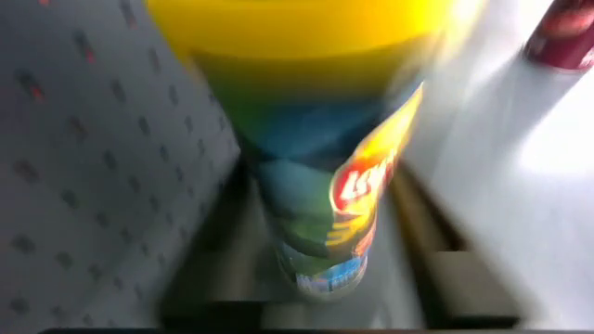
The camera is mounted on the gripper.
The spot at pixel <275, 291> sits 21.1 cm from the camera.
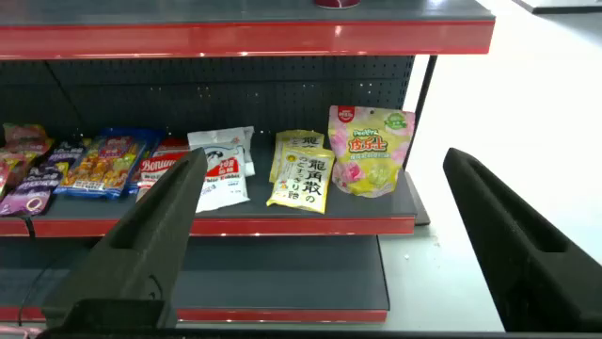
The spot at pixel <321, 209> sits 69.2 cm from the camera.
